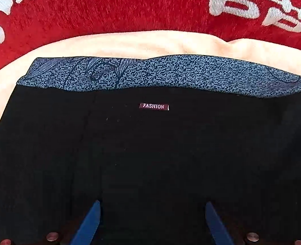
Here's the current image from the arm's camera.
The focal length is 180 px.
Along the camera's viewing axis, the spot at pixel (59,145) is 14.1 centimeters out.
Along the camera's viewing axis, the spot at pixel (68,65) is 17.2 centimeters out.
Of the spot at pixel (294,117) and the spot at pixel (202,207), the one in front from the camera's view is the spot at pixel (202,207).
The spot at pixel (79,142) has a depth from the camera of 14.1 centimeters.
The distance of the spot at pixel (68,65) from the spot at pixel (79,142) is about 9.2 centimeters.
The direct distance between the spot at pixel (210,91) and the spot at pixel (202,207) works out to 10.1 centimeters.
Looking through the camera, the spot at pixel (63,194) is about 11.9 centimeters away.
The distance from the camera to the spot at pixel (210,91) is 15.5 centimeters.
